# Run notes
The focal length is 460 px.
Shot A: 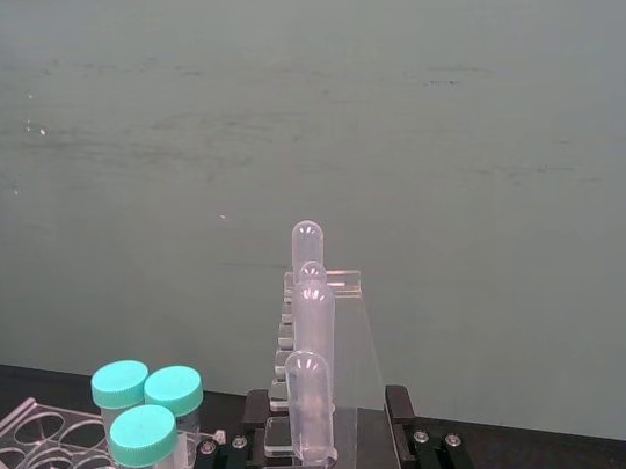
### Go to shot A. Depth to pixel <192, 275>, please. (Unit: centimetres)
About 83.4 centimetres

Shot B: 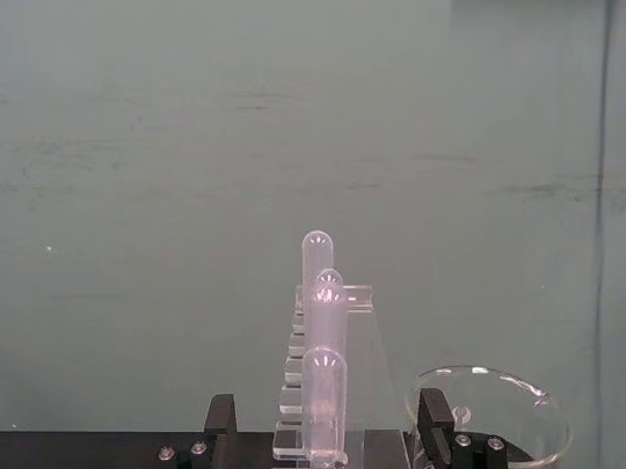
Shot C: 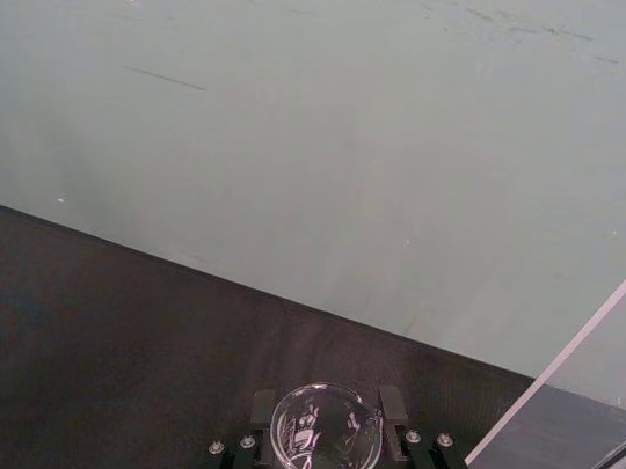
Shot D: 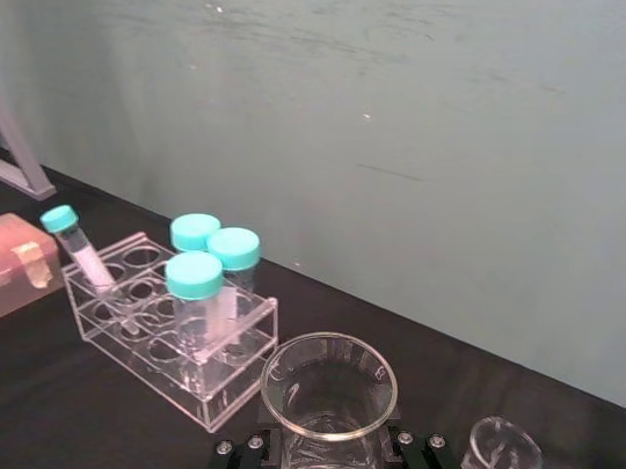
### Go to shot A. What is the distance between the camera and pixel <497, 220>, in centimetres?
About 70.4 centimetres

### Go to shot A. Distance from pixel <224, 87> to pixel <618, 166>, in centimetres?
About 58.2 centimetres

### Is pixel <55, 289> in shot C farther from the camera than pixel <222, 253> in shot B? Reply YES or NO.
NO

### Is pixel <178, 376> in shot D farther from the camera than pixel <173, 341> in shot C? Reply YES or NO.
YES

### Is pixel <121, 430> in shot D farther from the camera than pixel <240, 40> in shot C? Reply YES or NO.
NO

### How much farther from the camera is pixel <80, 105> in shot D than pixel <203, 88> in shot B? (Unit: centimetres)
54.6 centimetres

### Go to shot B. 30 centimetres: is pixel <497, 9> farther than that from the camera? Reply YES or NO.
YES

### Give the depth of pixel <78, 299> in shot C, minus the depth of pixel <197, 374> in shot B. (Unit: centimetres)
-55.5 centimetres

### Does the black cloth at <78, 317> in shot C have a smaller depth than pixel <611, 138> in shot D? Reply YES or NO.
YES

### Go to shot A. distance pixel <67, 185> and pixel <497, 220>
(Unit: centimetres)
About 73.2 centimetres

